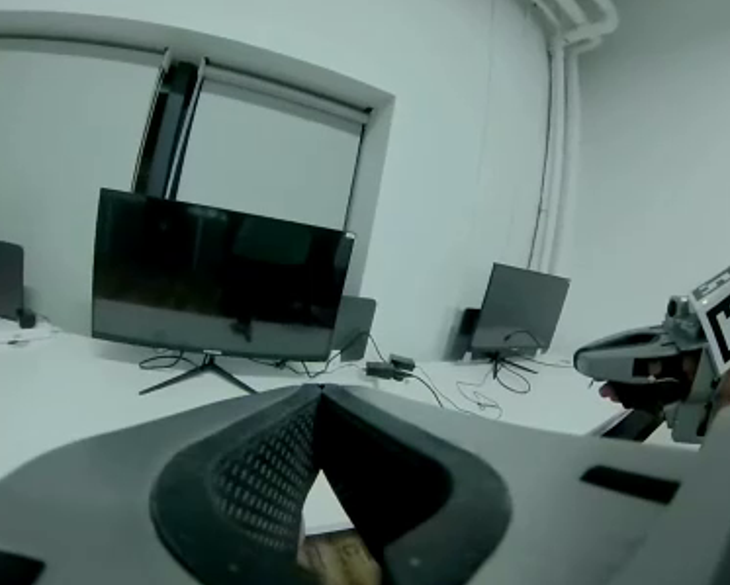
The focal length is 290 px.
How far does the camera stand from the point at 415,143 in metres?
1.072

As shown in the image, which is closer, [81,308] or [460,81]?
[81,308]

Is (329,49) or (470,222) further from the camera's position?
(470,222)

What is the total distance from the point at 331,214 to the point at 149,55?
0.943 m

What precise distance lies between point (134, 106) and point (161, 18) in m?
0.317

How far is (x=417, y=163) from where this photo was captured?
1.097m

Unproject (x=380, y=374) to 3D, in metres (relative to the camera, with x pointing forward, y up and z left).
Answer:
(0.962, -0.265, -0.053)

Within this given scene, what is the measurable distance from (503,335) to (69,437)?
1.431m

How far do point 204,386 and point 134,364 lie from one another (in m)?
0.210

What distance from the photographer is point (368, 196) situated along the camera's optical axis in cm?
110.3

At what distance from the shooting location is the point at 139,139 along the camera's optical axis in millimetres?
739

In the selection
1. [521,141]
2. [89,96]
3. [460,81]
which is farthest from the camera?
[521,141]

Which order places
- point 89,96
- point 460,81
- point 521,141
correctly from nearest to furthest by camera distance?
point 89,96
point 460,81
point 521,141

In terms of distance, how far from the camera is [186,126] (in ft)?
2.725

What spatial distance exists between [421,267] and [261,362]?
722mm

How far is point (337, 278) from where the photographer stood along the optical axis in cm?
75.9

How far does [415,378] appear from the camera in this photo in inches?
41.25

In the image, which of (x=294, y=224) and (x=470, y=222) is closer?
(x=294, y=224)

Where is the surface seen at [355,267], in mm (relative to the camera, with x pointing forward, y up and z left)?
(1152, 98, 37)

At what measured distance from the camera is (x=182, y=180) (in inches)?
34.82

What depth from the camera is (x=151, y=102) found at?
0.721 meters

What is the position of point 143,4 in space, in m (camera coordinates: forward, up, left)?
(0.496, 0.888, 0.669)

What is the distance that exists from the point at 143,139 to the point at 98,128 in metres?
0.171
